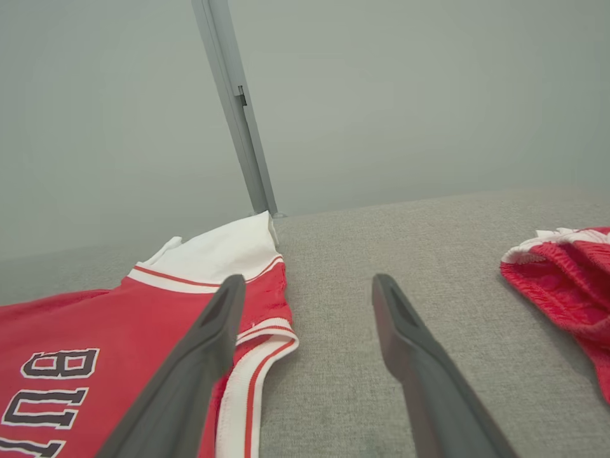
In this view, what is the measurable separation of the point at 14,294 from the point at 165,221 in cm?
44.2

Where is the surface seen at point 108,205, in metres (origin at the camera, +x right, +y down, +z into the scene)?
(-0.479, -0.056, 0.759)

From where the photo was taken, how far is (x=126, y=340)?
0.726 ft

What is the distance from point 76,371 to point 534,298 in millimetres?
308

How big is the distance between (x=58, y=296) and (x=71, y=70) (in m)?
0.556

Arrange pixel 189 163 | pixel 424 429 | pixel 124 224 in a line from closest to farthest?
1. pixel 424 429
2. pixel 189 163
3. pixel 124 224

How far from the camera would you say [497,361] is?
169 mm

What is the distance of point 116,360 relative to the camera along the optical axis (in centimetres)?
20.6

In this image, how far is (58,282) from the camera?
34.2cm

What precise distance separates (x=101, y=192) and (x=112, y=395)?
2.284 ft

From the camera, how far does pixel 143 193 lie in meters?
0.737

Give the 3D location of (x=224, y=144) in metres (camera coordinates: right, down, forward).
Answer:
(-0.171, -0.176, 0.671)

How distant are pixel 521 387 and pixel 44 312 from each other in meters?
0.367

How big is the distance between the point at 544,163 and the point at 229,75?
24.64 inches

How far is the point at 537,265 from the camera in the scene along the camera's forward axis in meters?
0.214

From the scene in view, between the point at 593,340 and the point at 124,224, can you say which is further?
the point at 124,224

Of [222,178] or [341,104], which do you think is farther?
[222,178]

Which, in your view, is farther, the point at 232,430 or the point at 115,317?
the point at 115,317

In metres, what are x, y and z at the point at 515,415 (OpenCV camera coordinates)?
(0.102, 0.090, 0.143)

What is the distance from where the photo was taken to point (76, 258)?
400 millimetres

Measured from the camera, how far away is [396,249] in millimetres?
287

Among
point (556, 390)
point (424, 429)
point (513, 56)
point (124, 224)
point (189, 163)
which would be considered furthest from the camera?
point (124, 224)

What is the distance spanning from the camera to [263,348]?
7.14 inches
